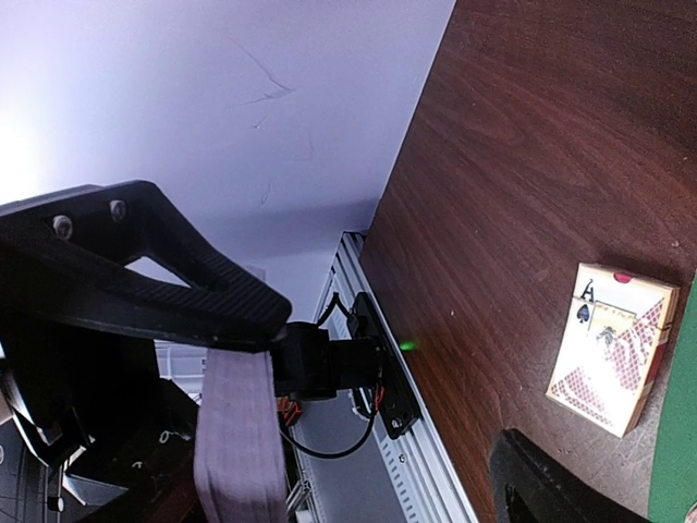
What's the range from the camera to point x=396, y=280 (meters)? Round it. 0.44 meters
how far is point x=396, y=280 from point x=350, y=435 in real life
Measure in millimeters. 276 millimeters
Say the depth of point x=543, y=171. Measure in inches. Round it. 10 inches
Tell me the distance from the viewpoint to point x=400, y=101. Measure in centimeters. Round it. 46 centimeters
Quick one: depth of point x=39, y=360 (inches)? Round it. 3 inches
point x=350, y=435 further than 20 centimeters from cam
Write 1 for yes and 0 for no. 1
